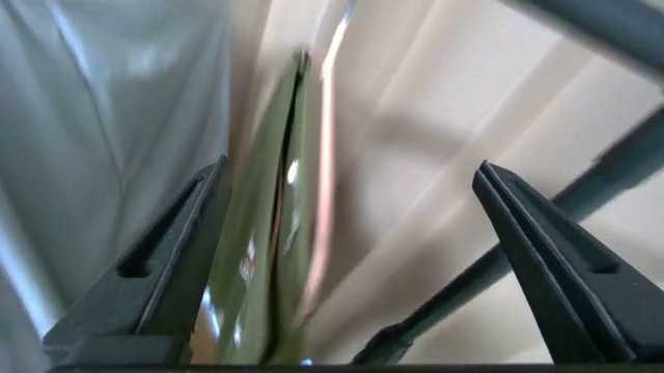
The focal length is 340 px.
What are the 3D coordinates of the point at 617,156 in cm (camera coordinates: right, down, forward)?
(14.3, -1.5, 16.4)

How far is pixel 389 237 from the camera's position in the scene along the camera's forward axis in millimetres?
551

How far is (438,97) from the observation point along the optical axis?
367mm

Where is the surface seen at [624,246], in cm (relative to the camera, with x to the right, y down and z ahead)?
(38.6, 7.7, 43.3)

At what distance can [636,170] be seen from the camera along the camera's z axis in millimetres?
160

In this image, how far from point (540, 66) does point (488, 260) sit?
0.203 meters

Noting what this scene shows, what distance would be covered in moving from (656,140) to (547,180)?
0.263 metres

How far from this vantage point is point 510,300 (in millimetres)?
567

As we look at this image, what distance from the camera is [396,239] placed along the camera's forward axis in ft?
1.798

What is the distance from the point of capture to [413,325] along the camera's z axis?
1.012 feet

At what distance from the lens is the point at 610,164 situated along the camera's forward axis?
16.7 cm

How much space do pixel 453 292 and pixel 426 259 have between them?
0.293 meters

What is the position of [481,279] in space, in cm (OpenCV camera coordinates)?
(11.3, 6.8, 24.6)

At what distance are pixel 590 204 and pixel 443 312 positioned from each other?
147mm

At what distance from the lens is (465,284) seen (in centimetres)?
25.8

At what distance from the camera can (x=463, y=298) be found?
26.4cm
